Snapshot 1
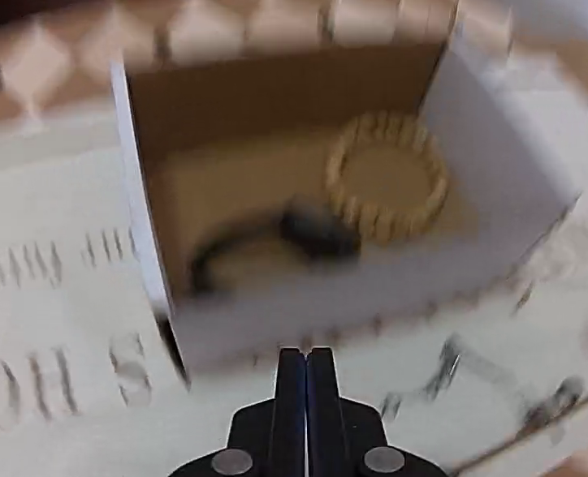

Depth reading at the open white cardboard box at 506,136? 0.228m
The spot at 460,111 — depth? 0.258m
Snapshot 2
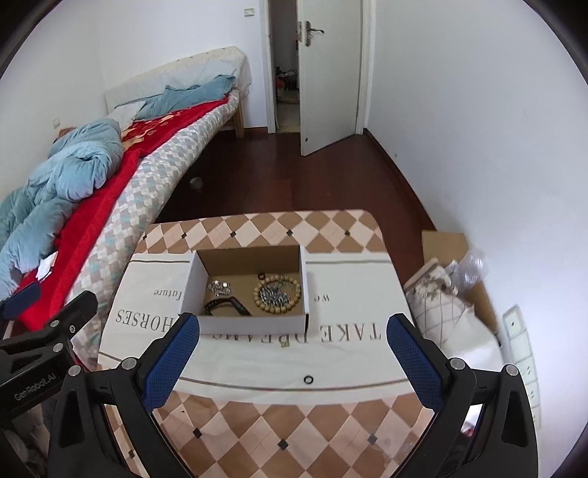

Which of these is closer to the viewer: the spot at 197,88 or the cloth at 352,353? the cloth at 352,353
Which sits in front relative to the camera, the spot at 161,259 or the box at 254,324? the box at 254,324
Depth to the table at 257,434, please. 0.230m
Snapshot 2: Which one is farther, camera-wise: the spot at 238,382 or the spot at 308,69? the spot at 308,69
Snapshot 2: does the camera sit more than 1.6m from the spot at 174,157 no
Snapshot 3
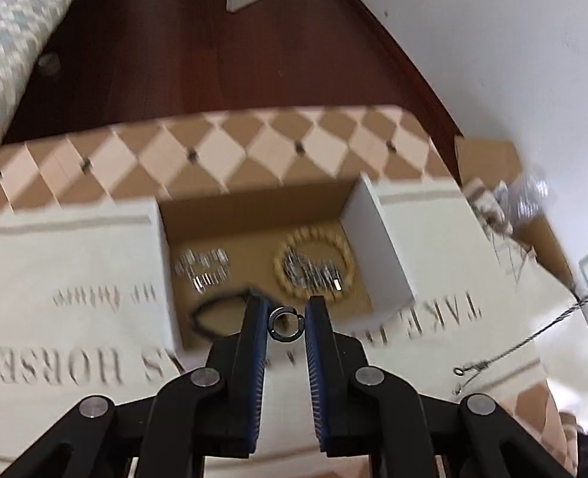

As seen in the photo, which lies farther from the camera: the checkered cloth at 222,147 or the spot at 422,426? the checkered cloth at 222,147
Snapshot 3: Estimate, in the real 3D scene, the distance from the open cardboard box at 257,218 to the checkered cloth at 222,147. 0.117m
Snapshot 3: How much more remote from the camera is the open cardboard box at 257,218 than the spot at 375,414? 0.246m
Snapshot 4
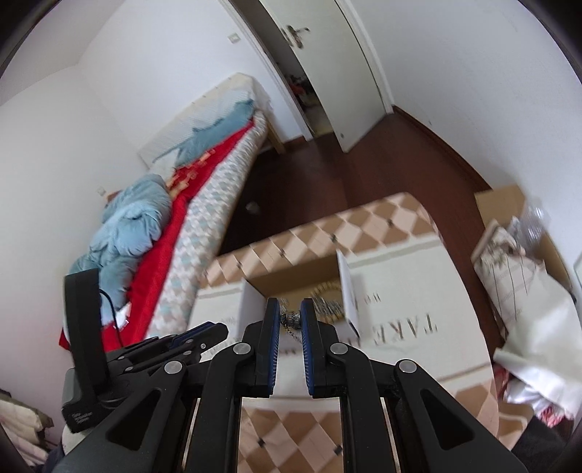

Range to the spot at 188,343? 0.169m
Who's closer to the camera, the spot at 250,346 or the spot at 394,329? the spot at 250,346
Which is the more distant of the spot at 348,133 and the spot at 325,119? the spot at 325,119
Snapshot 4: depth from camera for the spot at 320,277 0.388m
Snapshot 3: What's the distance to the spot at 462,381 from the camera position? 0.303m
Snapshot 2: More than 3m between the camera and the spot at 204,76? no
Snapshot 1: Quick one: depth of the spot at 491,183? 0.251m
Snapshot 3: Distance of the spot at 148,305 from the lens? 0.291m
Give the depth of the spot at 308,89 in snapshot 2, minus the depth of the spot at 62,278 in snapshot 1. 1.055m
